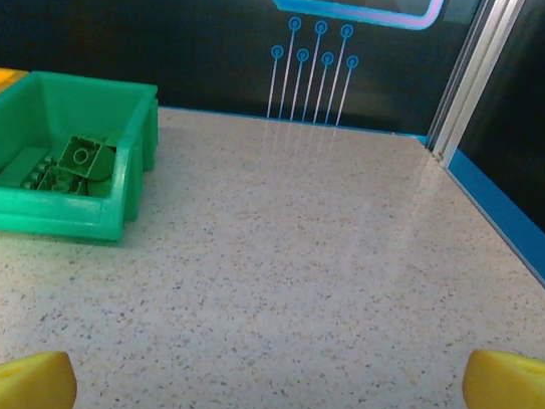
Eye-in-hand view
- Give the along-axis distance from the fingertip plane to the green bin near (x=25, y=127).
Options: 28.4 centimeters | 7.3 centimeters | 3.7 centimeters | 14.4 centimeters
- 28.4 centimeters
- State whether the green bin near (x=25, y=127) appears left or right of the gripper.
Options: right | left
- left
